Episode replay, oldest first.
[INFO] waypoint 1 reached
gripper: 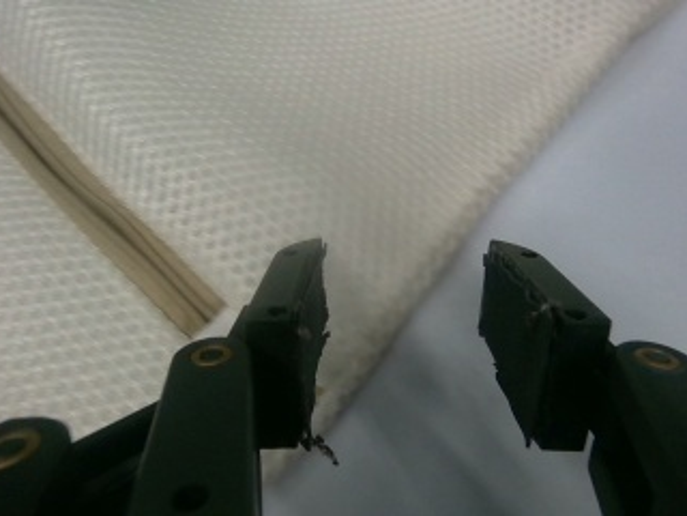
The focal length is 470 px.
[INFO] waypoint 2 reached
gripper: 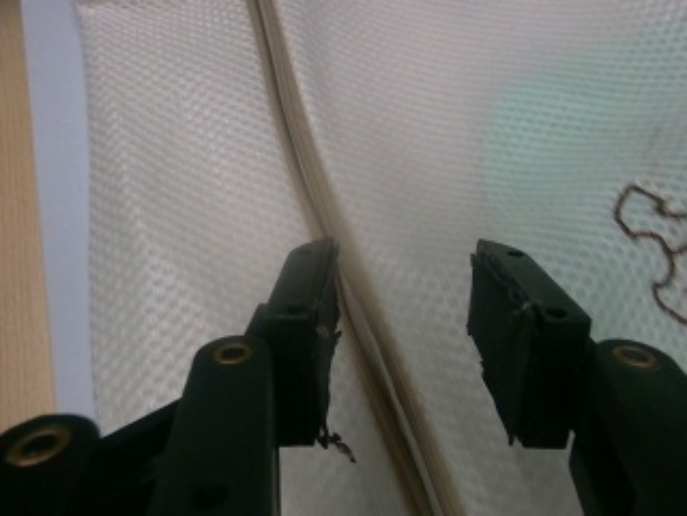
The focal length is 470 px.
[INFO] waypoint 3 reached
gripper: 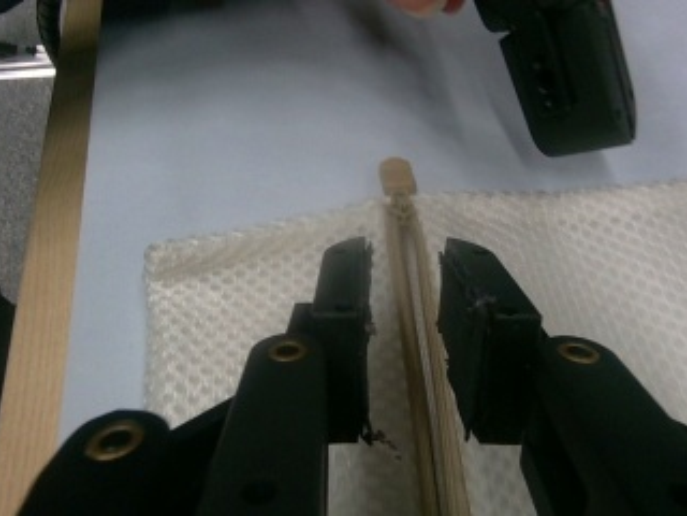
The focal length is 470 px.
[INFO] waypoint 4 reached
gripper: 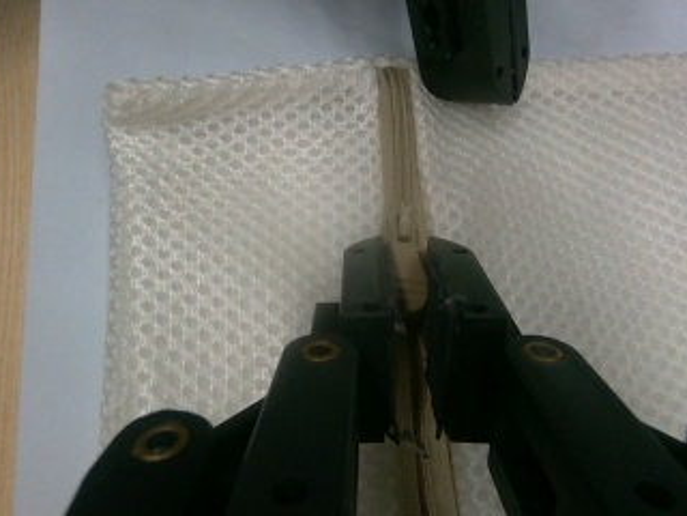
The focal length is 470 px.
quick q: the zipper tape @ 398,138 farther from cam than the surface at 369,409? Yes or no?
Yes

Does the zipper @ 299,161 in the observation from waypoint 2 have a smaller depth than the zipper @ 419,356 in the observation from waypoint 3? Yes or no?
No

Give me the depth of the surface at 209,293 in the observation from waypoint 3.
About 134 mm

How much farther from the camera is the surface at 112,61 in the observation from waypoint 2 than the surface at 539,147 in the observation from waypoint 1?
34 mm

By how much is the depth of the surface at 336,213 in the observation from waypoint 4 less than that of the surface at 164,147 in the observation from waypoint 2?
64 mm

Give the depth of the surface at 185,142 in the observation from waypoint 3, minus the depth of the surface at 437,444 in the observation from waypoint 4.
74 mm

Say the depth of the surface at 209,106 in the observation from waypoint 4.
About 128 mm

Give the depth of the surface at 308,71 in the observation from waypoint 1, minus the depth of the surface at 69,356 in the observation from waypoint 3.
34 mm

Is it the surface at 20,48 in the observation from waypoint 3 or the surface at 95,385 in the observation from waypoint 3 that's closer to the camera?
The surface at 95,385 in the observation from waypoint 3

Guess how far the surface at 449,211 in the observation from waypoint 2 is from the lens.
About 162 mm

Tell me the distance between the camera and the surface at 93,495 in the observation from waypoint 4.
About 50 mm

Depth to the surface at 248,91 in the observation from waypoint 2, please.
About 183 mm

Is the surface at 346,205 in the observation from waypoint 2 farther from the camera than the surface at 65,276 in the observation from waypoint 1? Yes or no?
Yes

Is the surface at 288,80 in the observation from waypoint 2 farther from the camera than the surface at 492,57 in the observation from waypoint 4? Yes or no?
Yes

